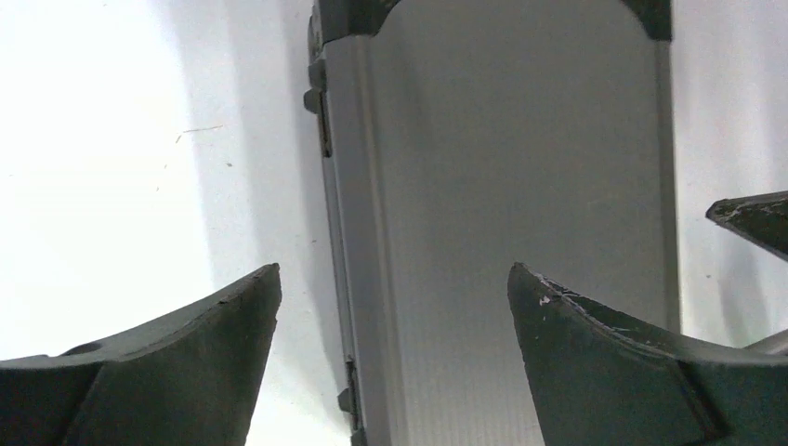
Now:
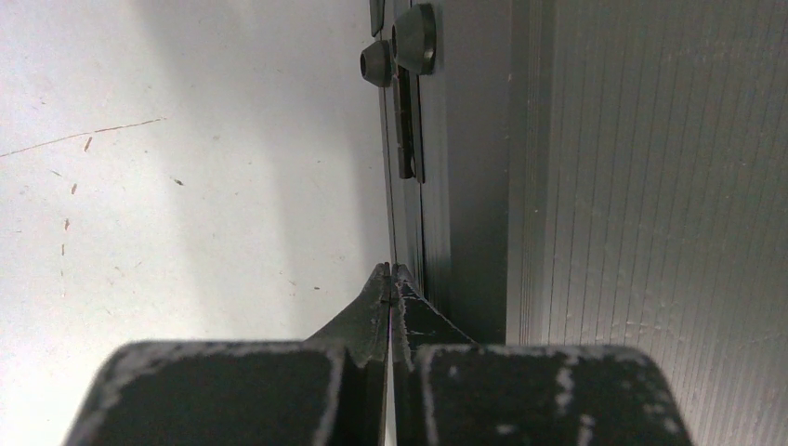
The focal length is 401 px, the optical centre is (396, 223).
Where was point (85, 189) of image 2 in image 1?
[169, 167]
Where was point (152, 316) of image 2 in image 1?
[201, 256]
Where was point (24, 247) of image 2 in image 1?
[127, 204]
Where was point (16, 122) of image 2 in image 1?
[137, 126]
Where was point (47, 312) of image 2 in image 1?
[133, 250]
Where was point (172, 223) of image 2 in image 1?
[220, 191]
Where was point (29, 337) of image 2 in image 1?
[119, 268]
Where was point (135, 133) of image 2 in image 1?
[204, 134]
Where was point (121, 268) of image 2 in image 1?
[184, 220]
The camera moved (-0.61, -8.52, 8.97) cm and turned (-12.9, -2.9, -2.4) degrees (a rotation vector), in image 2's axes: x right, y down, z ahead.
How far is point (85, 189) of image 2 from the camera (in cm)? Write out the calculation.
Match in image 1: (169, 167)
Lens distortion: small
Corrected for the turn = (169, 167) rotated by (12.9, 2.9, 2.4) degrees = (187, 64)
Shift in y = 64 − 189 = -125 px
Pixels from centre = 64 − 223 = -159 px
Depth = (focal length × move down − pixels from centre × move ahead) ÷ shift = (401 × (-8.52) − (-159) × 8.97) ÷ (-125) = (-3416.52 − (-1426.23)) ÷ (-125) = -1990.29 ÷ (-125) = 15.9 cm
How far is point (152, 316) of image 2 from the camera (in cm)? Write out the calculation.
Match in image 1: (201, 256)
Lens distortion: small
Corrected for the turn = (201, 256) rotated by (12.9, 2.9, 2.4) degrees = (225, 158)
Shift in y = 158 − 316 = -158 px
Pixels from centre = 158 − 223 = -65 px
Depth = (focal length × move down − pixels from centre × move ahead) ÷ shift = (401 × (-8.52) − (-65) × 8.97) ÷ (-158) = (-3416.52 − (-583.05)) ÷ (-158) = -2833.47 ÷ (-158) = 17.9 cm
